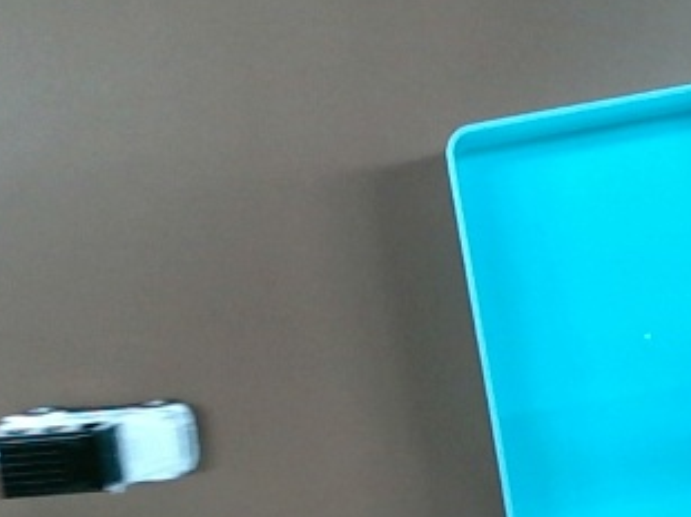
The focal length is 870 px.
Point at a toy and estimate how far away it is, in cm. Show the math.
Position in the image: (96, 451)
Edges: (88, 409), (95, 491)
Size in pixels = √((95 − 88)² + (491 − 409)²) = 82 px
Real size ≈ 5.6 cm
Depth = focal length × real size ÷ size in pixels = 870 × 5.6 ÷ 82 = 59.4 cm
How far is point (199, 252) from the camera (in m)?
0.581
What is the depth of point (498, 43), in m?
0.560
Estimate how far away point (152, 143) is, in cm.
56.8
